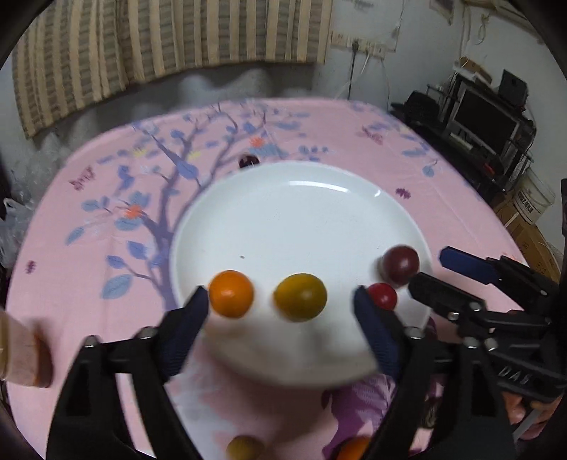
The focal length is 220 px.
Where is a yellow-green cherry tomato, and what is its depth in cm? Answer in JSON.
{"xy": [300, 296], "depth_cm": 15.4}
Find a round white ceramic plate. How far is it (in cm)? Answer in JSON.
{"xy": [301, 219], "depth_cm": 24.8}
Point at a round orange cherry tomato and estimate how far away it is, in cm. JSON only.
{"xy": [231, 294], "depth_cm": 14.9}
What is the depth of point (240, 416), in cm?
12.1
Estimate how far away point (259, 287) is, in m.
0.19
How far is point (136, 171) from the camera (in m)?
0.29
